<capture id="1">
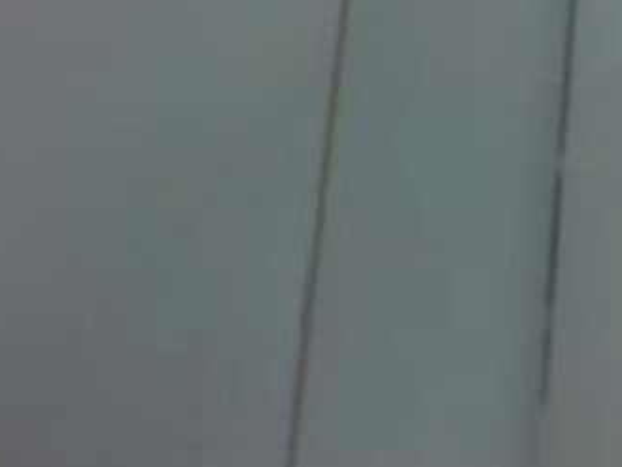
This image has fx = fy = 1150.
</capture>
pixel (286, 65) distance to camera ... 630mm
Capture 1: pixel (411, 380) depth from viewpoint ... 768mm
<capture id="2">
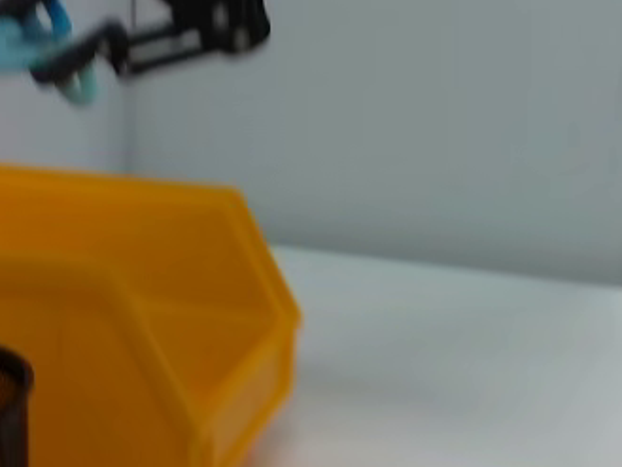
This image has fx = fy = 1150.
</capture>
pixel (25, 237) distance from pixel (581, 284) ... 460mm
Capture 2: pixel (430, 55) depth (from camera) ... 859mm
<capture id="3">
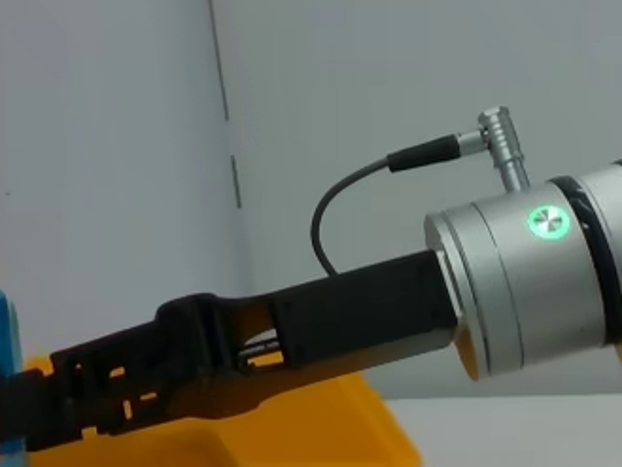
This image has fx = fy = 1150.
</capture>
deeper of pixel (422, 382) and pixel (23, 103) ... pixel (422, 382)
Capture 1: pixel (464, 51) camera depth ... 846mm
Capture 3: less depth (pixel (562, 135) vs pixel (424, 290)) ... pixel (424, 290)
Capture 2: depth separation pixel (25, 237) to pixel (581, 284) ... 299mm
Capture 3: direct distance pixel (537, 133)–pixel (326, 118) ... 167mm
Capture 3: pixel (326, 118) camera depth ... 913mm
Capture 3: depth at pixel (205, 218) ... 893mm
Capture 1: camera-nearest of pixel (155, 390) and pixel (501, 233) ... pixel (155, 390)
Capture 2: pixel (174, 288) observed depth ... 567mm
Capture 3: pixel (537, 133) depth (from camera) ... 857mm
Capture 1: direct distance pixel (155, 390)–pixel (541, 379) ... 521mm
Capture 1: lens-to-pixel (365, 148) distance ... 711mm
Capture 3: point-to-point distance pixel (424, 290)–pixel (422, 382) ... 546mm
